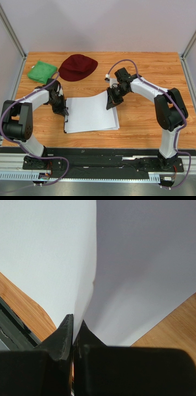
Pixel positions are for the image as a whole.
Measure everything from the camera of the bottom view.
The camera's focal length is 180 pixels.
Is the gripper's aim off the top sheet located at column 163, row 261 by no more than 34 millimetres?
No.
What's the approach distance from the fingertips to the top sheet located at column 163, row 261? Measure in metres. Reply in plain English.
Along the gripper's pointing direction, the top sheet located at column 163, row 261 lies ahead of the fingertips by 0.03 metres.
